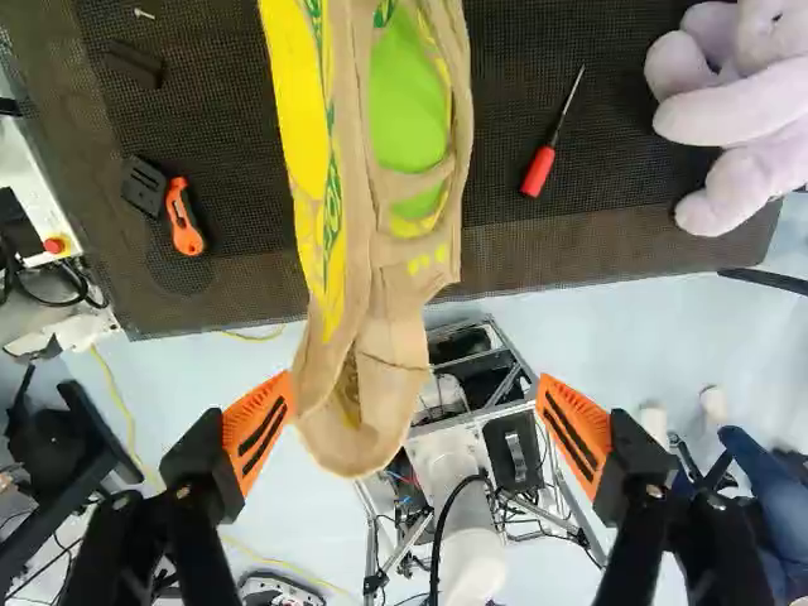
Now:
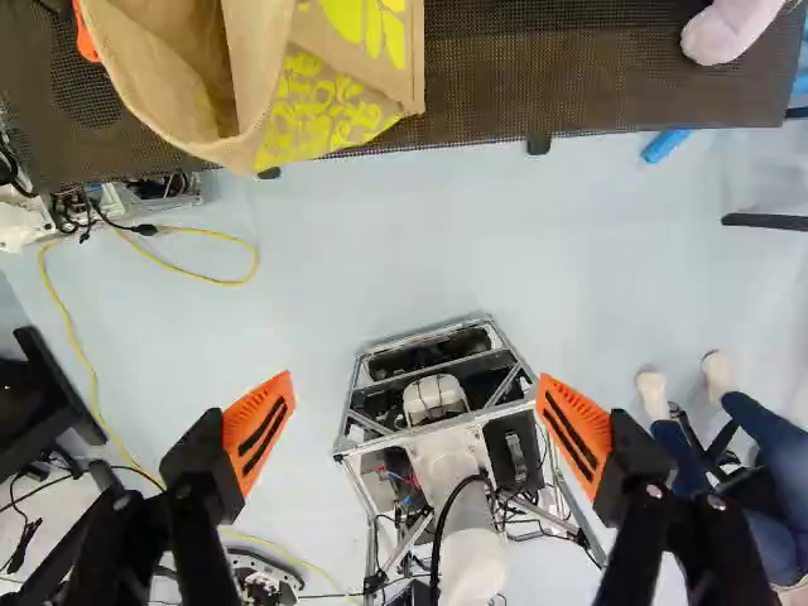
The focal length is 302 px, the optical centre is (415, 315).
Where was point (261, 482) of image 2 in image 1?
[287, 512]
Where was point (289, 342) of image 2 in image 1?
hidden
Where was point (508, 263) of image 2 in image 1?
[516, 315]
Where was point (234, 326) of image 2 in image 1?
[263, 376]
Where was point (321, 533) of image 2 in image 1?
[341, 556]
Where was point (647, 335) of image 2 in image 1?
[647, 374]
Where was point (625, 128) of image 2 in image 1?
[623, 277]
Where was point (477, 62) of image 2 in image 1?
[501, 239]
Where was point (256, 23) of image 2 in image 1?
[387, 392]
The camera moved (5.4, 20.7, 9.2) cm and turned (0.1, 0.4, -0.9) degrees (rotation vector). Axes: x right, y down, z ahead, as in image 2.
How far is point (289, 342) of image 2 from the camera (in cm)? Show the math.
Same point in image 1: hidden, so can't triangulate
Estimated depth ≈ 122.1 cm
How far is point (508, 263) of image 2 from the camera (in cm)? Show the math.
Same point in image 1: (516, 315)
Lens distortion: small
Corrected for the turn = (516, 315) rotated by (-0.1, -0.4, 0.9) degrees = (514, 317)
Parallax in y = 317 - 263 = 54 px
Pixels from centre = 317 - 315 = 2 px
Depth = (focal length × move down - pixels from centre × move ahead) / parallax = (302 × 20.7 - 2 × 9.2) / 54 = (6251.4 - 18.4) / 54 = 6233 / 54 = 115.4 cm
